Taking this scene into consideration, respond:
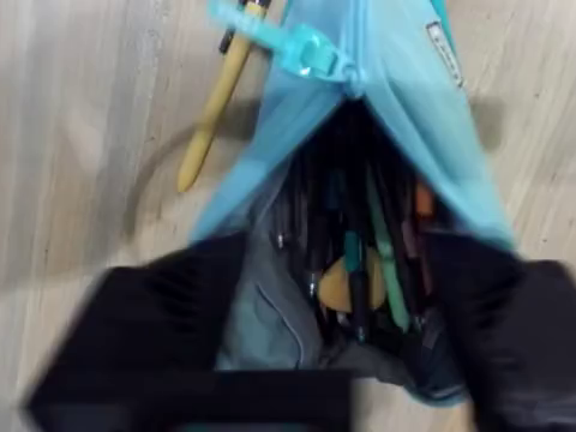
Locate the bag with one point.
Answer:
[409, 97]

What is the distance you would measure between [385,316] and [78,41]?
0.234 m

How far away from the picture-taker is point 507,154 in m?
0.248

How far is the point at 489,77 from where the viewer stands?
237 mm

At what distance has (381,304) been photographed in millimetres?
255

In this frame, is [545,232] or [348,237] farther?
[545,232]

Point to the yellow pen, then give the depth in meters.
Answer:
[219, 108], 0.253 meters

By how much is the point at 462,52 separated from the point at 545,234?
12.3 cm

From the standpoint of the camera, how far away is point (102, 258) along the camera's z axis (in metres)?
0.290

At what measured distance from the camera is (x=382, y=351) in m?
0.257

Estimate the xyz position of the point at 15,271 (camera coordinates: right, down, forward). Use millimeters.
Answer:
(-173, 35, 298)

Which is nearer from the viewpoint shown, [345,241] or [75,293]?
[345,241]

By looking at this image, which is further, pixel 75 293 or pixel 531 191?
pixel 75 293

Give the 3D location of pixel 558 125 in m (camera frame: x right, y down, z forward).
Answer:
(0.157, -0.053, 0.240)

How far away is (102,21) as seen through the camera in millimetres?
250

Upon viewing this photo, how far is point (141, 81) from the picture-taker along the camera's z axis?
0.257 m

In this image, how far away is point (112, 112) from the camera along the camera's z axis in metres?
0.263

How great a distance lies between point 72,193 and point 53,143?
0.031 metres

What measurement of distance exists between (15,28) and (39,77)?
0.027m
